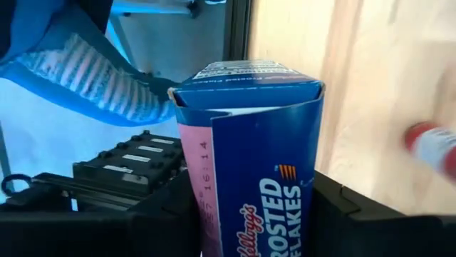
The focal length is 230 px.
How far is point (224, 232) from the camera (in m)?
0.067
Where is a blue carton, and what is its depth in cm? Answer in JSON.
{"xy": [249, 103], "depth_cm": 5.7}
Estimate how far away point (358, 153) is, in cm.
23.7
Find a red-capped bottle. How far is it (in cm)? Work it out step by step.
Pixel: (429, 139)
Endpoints: (427, 163), (446, 128)
Size in the image = √((446 - 427)² + (163 - 128)²) = 40 px
Real size ≈ 3.2 cm
Depth = focal length × real size / size in the image = 230 × 3.2 / 40 = 18.4 cm
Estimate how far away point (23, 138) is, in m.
1.487
